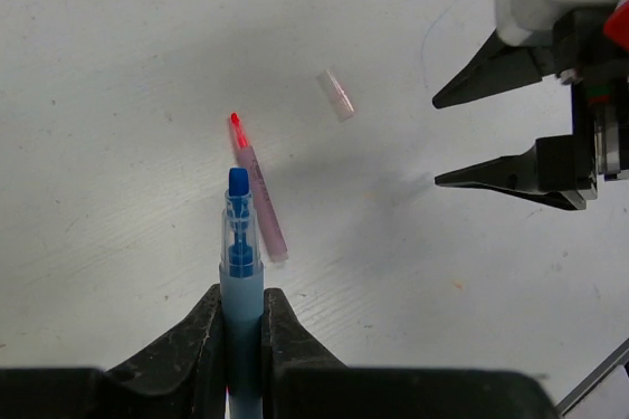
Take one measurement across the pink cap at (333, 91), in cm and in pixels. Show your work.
Physical size ~ 3.9 cm
Opposite edges: (322, 72), (349, 117)
Apparent size = sqrt((349 - 322)**2 + (117 - 72)**2) = 52 px
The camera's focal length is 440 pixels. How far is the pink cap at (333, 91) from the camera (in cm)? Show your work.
Depth = focal length * physical size / apparent size = 440 * 3.9 / 52 = 33.0 cm
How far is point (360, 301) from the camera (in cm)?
32.4
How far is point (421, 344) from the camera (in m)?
0.338
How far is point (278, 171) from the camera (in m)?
0.311
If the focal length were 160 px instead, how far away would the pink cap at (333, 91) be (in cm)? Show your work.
Depth = focal length * physical size / apparent size = 160 * 3.9 / 52 = 12.0 cm
